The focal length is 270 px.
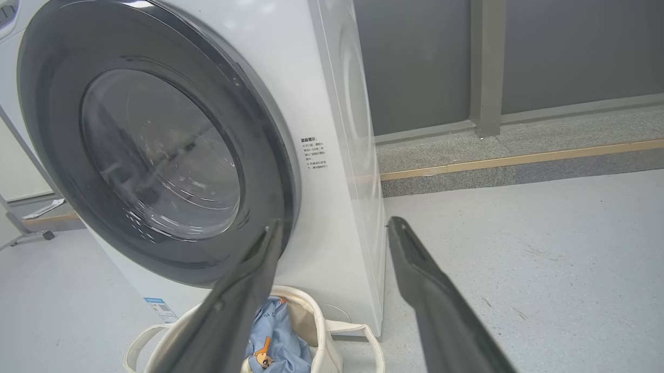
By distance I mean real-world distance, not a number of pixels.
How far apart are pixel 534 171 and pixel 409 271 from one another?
1.244m

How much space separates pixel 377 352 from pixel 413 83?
4.208ft

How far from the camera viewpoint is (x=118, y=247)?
0.563m

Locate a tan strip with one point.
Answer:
[531,157]

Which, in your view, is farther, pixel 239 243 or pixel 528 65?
pixel 528 65

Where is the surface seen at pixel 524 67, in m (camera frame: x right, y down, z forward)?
(0.873, -0.543, 1.209)

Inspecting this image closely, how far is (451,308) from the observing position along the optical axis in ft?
0.221

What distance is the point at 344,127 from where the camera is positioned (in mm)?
422

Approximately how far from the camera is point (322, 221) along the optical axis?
46.0 centimetres

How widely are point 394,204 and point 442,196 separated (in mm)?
208

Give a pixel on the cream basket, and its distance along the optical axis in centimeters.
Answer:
(320, 344), 39.8 centimeters

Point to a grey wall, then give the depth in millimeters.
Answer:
[585,48], 1124 millimeters

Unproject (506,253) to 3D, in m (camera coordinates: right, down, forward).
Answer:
(0.533, 0.205, 0.779)

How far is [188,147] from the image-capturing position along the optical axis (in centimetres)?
47.2

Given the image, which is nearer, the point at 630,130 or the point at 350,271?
the point at 350,271

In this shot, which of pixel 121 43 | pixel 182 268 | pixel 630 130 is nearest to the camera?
pixel 121 43

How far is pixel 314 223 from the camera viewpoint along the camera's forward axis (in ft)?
1.528

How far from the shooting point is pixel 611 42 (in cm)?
108.8

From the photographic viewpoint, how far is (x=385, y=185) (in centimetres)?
118.1

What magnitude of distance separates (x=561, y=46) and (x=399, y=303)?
1312 mm

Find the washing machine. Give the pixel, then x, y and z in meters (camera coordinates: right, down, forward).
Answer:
(337,101), at (0.007, -0.121, 0.392)
